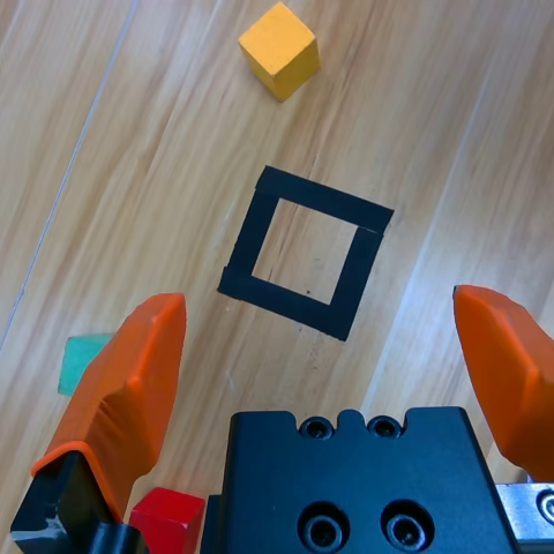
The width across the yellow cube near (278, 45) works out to 4.7 cm.
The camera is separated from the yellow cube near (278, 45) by 30.9 cm.
